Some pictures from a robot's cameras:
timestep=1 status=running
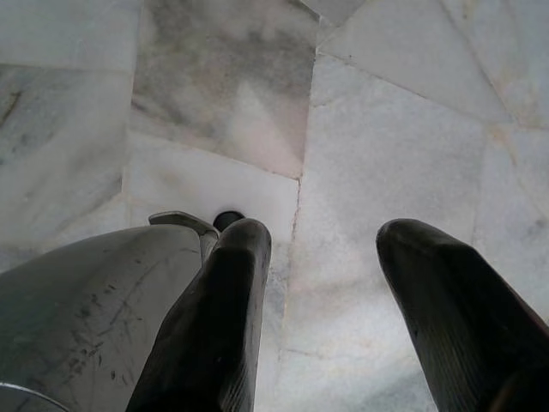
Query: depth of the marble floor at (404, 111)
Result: 626 mm
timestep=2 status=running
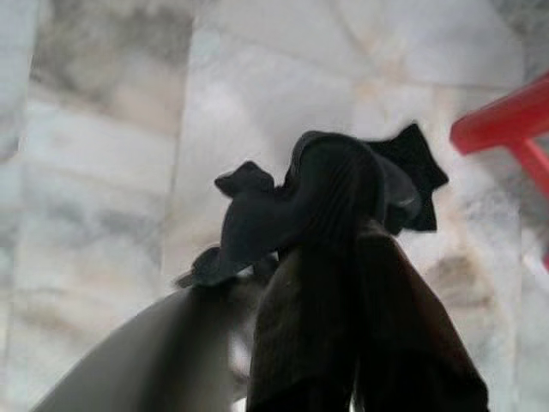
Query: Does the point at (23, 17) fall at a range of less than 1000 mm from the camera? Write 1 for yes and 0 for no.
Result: 1
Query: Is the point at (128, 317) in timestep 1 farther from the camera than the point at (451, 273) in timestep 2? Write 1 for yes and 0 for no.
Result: 0
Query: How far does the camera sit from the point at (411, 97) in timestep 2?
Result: 659 mm
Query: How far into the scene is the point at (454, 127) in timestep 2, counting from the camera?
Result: 639 mm
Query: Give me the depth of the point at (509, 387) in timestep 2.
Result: 614 mm
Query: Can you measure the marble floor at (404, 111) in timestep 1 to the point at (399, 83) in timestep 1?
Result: 52 mm
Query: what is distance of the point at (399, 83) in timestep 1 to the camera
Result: 625 mm
